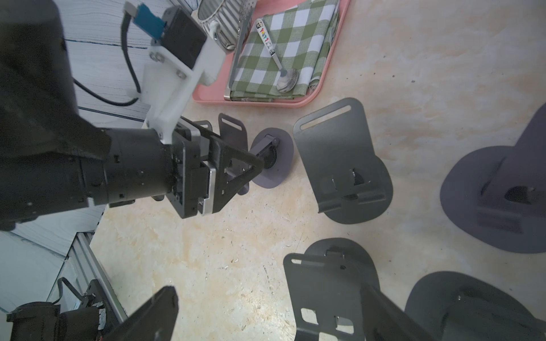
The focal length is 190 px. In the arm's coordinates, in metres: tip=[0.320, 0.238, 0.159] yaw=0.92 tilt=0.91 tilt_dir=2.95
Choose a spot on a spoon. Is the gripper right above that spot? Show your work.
Spoon: pixel (287, 81)
Going straight down, the gripper lands at: (311, 276)
Gap right in the picture ≈ -0.041 m
Gap up in the picture ≈ 0.247 m
Picture right, in the arm's axes = (cos(yaw), sin(yaw)) = (cos(0.92), sin(0.92)) = (0.606, 0.796)
Picture up, in the arm's axes = (-sin(yaw), cos(yaw)) = (-0.796, 0.606)
Move = gap right × picture right + gap up × picture up = -0.041 × (0.606, 0.796) + 0.247 × (-0.796, 0.606) = (-0.221, 0.117) m
New position = tip + move = (0.320, 0.238) + (-0.221, 0.117) = (0.099, 0.355) m
Distance to move = √((-0.221)² + 0.117²) = 0.250 m
Lined up (within 0.02 m)? 0.250 ≥ 0.02, so no
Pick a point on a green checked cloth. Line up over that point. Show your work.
Green checked cloth: pixel (302, 27)
Going straight down, the gripper lands at: (311, 276)
Gap right in the picture ≈ -0.013 m
Gap up in the picture ≈ 0.341 m
Picture right, in the arm's axes = (cos(yaw), sin(yaw)) = (cos(0.92), sin(0.92)) = (0.606, 0.796)
Picture up, in the arm's axes = (-sin(yaw), cos(yaw)) = (-0.796, 0.606)
Move = gap right × picture right + gap up × picture up = -0.013 × (0.606, 0.796) + 0.341 × (-0.796, 0.606) = (-0.279, 0.196) m
New position = tip + move = (0.320, 0.238) + (-0.279, 0.196) = (0.041, 0.434) m
Distance to move = √((-0.279)² + 0.196²) = 0.341 m
Lined up to begin with (within 0.02 m)? 0.341 ≥ 0.02, so no
